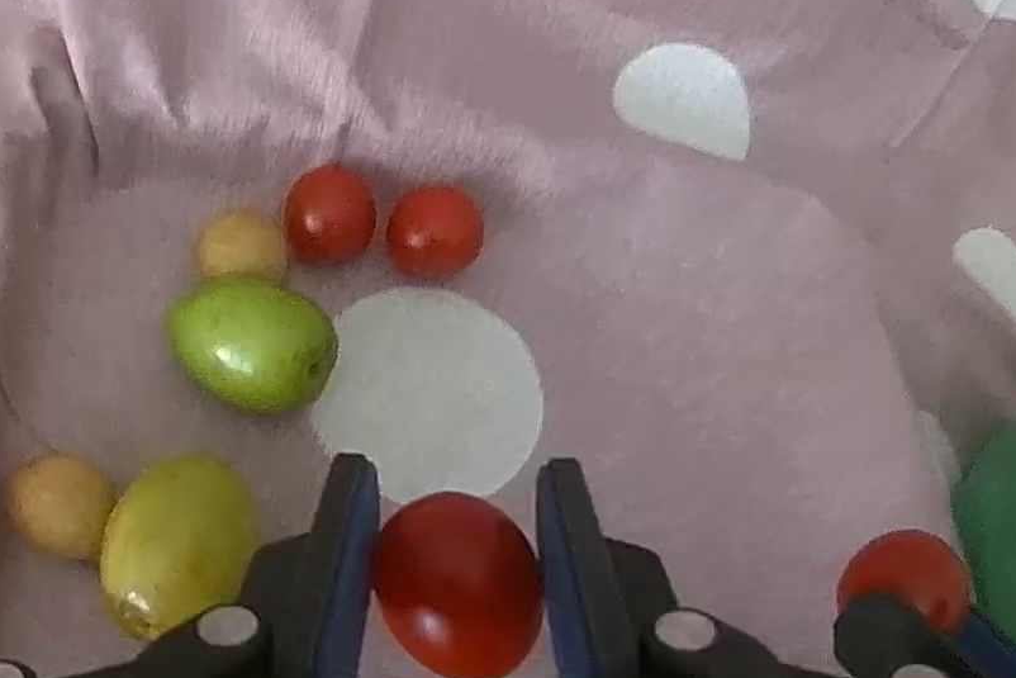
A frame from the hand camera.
From the image, the width of the smaller red tomato at column 438, row 227 is estimated at 2.9 centimeters.
The green fruit at column 248, row 341 appears at a camera distance of 18.0 centimeters.
In this photo, of the smaller red tomato at column 438, row 227 and the yellow-green fruit at column 185, row 524, the one closer to the camera is the yellow-green fruit.
